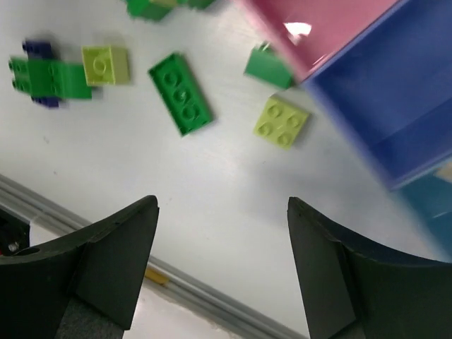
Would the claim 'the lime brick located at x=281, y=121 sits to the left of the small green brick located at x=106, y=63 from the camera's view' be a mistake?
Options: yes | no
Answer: yes
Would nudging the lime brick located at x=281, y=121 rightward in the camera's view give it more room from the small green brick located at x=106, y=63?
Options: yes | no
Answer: yes
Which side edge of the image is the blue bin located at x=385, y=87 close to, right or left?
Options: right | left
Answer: right
